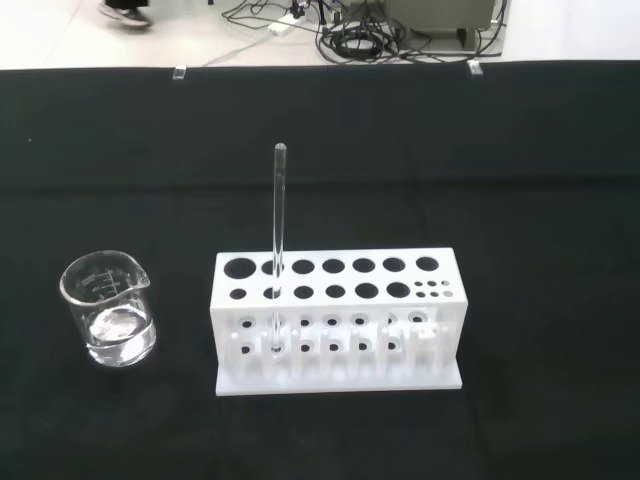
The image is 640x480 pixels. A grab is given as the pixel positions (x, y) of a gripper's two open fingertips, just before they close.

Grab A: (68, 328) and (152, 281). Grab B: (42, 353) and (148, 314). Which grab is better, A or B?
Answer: A

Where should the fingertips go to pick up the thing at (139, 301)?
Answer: [[56, 314], [157, 281]]

